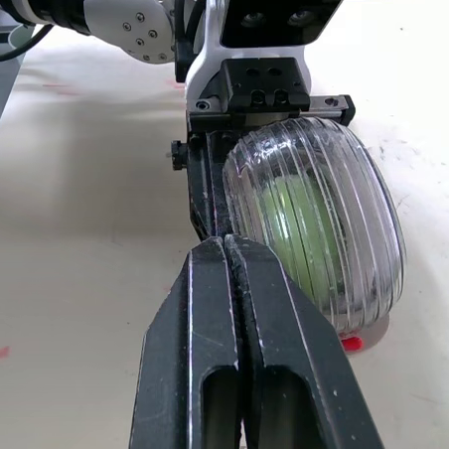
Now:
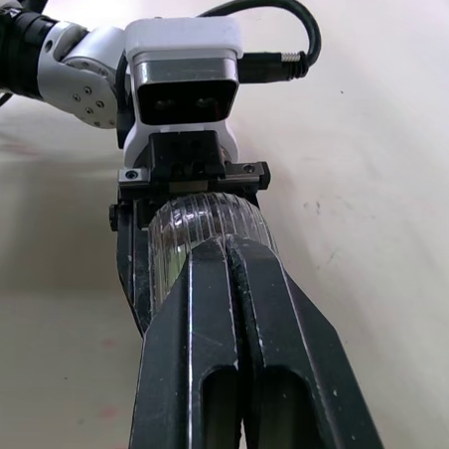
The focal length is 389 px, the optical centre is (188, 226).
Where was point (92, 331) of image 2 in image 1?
[152, 276]
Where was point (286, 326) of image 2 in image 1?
on the gripper
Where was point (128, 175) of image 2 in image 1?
[199, 105]
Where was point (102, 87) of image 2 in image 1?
[157, 14]
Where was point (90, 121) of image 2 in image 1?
[139, 55]
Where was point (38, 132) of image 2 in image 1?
[78, 71]
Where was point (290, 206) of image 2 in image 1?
hidden
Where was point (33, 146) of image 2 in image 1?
[74, 86]
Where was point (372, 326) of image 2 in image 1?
[446, 278]
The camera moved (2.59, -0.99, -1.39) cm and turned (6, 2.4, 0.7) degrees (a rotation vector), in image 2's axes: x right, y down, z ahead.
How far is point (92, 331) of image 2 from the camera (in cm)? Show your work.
Same point in image 1: (152, 276)
Lens distortion: small
Without the rotation = (152, 276) rotated by (-6, -2.4, -0.7) degrees = (135, 319)
Disparity in x = 135 − 92 = 43 px
Pixels from centre = 135 − 188 = -53 px
Depth = (focal length × move right − pixels from centre × move ahead) ÷ disparity = (389 × 2.59 − (-53) × (-1.39)) ÷ 43 = (1007.51 − 73.67) ÷ 43 = 933.84 ÷ 43 = 21.7 cm
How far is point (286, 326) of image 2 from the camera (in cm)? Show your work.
Same point in image 1: it moves with the camera, so can't triangulate
Estimated depth ≈ 6.2 cm
